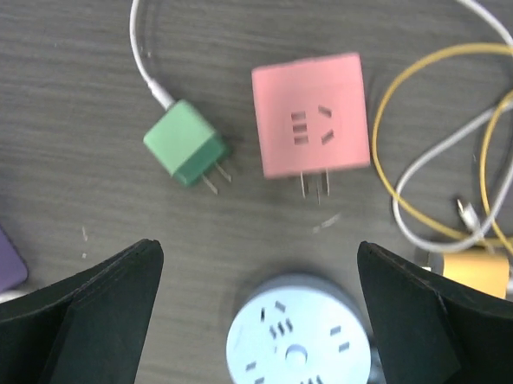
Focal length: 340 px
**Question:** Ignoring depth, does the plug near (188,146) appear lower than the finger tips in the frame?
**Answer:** no

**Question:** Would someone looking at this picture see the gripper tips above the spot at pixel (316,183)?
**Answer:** no

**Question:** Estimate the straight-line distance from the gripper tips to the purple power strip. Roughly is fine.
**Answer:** 22 centimeters

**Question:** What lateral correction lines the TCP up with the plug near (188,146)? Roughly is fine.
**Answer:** left: 5 centimeters

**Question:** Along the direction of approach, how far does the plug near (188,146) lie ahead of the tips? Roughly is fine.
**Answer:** 9 centimeters

